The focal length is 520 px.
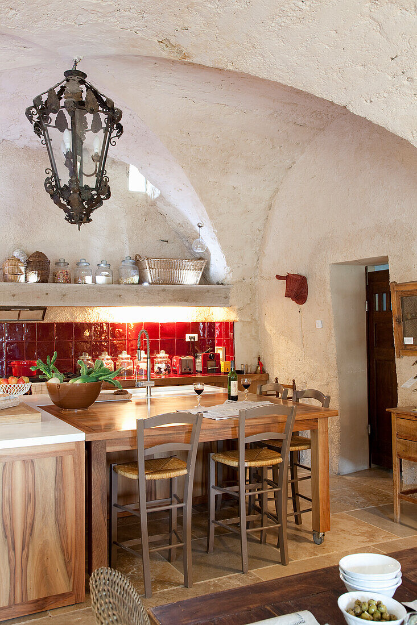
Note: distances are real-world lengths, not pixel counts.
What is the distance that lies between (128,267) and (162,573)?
12.5ft

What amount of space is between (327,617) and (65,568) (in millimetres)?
1905

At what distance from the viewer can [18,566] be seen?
2.68 m

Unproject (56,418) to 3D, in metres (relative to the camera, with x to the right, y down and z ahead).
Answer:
(-0.98, 0.68, 3.35)

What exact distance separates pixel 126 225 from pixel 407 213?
11.5 ft

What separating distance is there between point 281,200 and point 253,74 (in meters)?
3.20

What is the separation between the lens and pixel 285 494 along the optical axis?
3404 mm

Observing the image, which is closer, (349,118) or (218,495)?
(218,495)

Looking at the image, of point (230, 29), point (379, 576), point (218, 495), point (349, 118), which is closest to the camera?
point (379, 576)

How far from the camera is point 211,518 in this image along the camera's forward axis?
3479 millimetres

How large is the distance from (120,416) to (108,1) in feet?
7.91

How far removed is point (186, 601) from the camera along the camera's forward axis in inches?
57.6

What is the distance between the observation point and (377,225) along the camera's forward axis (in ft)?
15.8

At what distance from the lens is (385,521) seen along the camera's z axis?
13.3ft

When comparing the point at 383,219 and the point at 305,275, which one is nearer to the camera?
the point at 383,219

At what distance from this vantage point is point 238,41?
8.93 feet

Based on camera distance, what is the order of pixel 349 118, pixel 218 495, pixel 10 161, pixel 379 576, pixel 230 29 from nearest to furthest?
1. pixel 379 576
2. pixel 230 29
3. pixel 218 495
4. pixel 349 118
5. pixel 10 161

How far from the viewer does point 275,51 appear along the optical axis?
2.72 metres

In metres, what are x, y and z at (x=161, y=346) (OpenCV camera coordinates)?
(-0.60, 0.44, 6.71)

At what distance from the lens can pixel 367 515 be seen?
4.17 metres

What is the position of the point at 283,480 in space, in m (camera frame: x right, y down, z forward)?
(0.49, 1.09, 3.36)

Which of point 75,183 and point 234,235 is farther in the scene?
point 234,235

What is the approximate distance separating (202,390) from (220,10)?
8.03 ft
